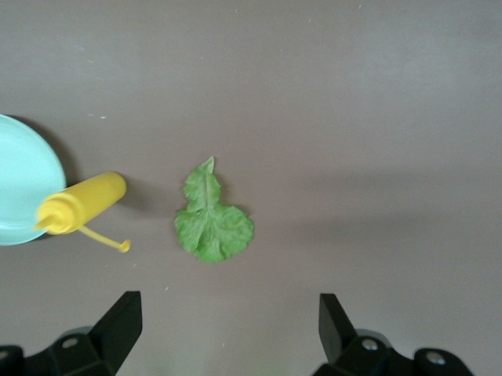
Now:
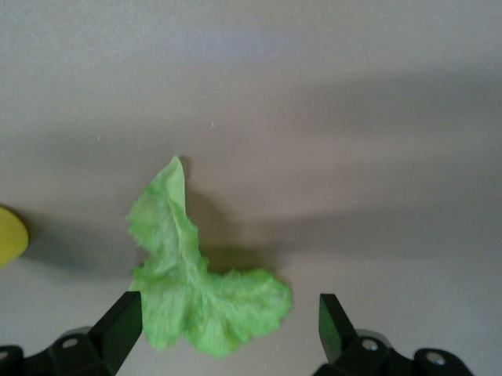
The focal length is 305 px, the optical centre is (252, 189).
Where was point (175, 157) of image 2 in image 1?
[211, 156]
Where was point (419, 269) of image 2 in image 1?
[310, 217]
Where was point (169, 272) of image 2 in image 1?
[197, 212]
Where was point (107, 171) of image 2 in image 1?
[178, 160]
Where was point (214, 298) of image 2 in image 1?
[217, 227]
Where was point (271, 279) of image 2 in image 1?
[245, 218]
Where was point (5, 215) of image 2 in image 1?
[120, 177]
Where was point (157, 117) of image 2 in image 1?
[206, 139]
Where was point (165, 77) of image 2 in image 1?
[213, 124]
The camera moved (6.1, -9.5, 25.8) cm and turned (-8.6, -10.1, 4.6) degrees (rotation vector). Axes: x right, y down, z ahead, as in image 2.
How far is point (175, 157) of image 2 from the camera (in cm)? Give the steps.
Match in image 1: (211, 156)
Lens distortion: small
Corrected for the turn = (211, 156) rotated by (8.6, 10.1, -4.6) degrees = (260, 110)
Shift in x = 260 - 175 = 85 px
Pixels from centre = 260 - 252 = 8 px
Depth = (focal length * move right - pixels from centre * move ahead) / shift = (305 * 6.1 - 8 * 25.8) / 85 = (1860.5 - 206.4) / 85 = 1654.1 / 85 = 19.5 cm
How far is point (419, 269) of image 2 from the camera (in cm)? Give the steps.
Match in image 1: (310, 217)
Lens distortion: small
Corrected for the turn = (310, 217) rotated by (8.6, 10.1, -4.6) degrees = (369, 164)
Shift in y = 164 - 269 = -105 px
Pixels from centre = 164 - 189 = -25 px
Depth = (focal length * move down - pixels from centre * move ahead) / shift = (305 * (-9.5) - (-25) * 25.8) / (-105) = (-2897.5 - (-645)) / (-105) = -2252.5 / (-105) = 21.5 cm
